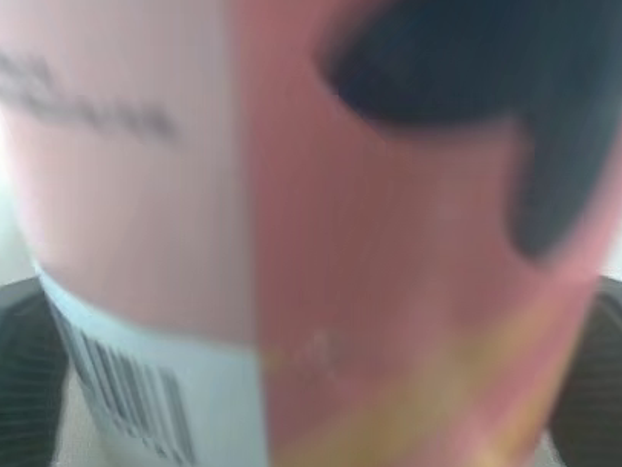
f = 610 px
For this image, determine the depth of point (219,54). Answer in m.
0.036 meters
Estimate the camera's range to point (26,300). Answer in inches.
2.7 inches
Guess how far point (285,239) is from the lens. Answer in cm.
4.2 centimeters
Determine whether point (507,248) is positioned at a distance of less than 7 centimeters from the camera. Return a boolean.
true
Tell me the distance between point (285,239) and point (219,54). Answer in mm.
13 millimeters
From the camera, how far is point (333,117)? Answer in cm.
3.9 centimeters
